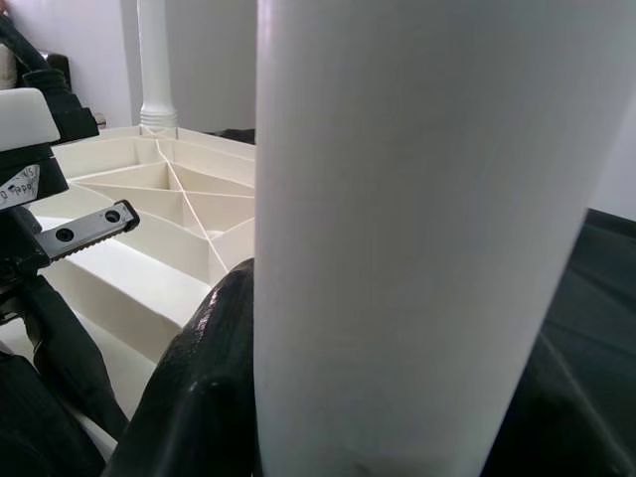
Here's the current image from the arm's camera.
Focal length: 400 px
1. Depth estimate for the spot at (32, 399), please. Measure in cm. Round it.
13 centimeters
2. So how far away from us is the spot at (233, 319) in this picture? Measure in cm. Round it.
6 centimeters
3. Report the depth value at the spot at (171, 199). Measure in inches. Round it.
13 inches
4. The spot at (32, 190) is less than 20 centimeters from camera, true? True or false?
true
